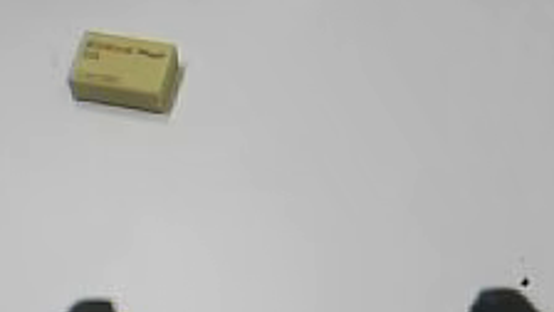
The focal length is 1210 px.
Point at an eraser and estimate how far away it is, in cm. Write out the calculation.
Pixel: (122, 73)
Edges: (74, 64), (177, 80)
Span in the image = √((177 − 74)² + (80 − 64)²) = 104 px
Actual span ≈ 3.2 cm
Distance from the camera = focal length × actual span ÷ span in the image = 1210 × 3.2 ÷ 104 = 37.2 cm
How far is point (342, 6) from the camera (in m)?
0.400
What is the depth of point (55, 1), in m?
0.403
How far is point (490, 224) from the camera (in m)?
0.356
